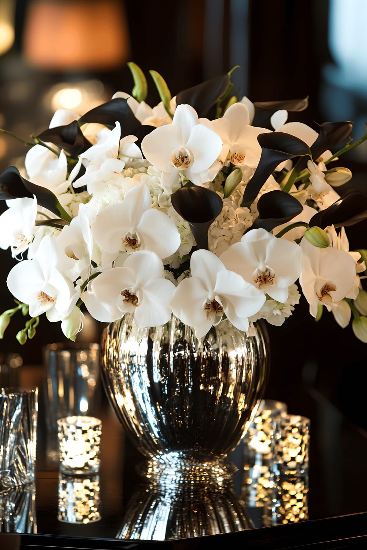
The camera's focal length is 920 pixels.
[INFO] the black calla lily at <197, 210> width across: 1.9 inches
[INFO] the white orchid bloom at <214, 295> width across: 3.8 inches
[INFO] the mirrored silver vase at <183, 388> width across: 8.0 inches
[INFO] the black calla lily at <197, 210> to the white orchid bloom at <214, 295> dist: 4.0 inches
[INFO] range to the mirrored silver vase at <183, 388>: 45.8 inches
